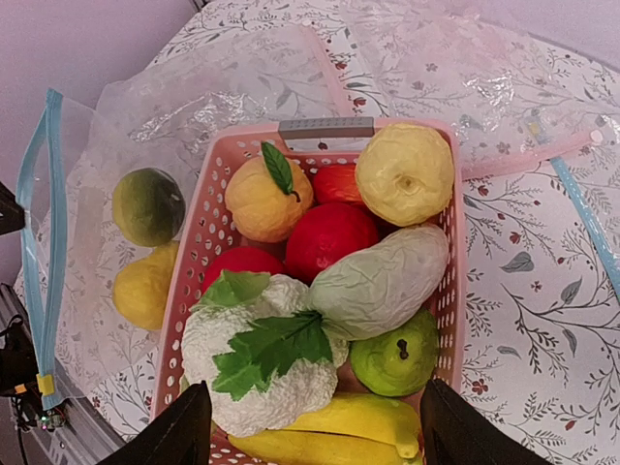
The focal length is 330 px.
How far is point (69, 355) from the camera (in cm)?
33.5
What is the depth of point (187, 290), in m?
0.25
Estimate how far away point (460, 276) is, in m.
0.19
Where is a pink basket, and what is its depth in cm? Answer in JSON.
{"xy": [209, 232], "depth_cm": 27.8}
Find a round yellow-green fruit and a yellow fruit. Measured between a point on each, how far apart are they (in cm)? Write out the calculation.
Round yellow-green fruit: pixel (147, 198), depth ≈ 26.9 cm
Yellow fruit: pixel (405, 167), depth ≈ 18.7 cm
Offset across the image ≈ 20.2 cm
Depth offset = 26.9 − 18.7 = 8.2 cm
Straight-line distance = √(offset across the image² + depth offset²) = √(20.2² + 8.2²) = 21.8 cm
